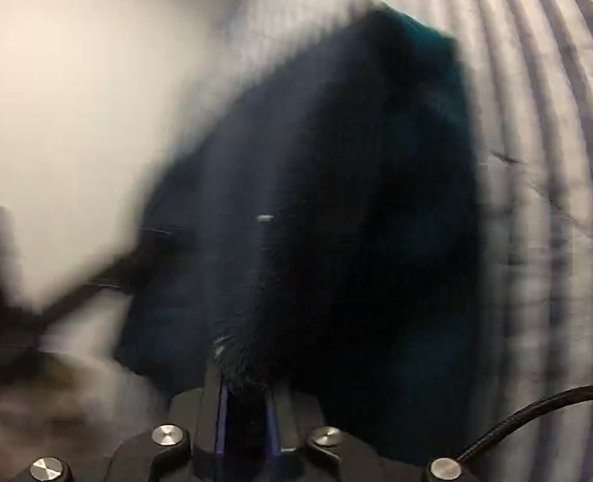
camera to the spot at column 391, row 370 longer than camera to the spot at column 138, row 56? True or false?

false

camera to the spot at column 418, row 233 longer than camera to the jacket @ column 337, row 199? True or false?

true

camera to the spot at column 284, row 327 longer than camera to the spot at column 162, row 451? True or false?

true

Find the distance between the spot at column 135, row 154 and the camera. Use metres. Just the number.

0.659

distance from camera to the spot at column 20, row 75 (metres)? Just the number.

0.542

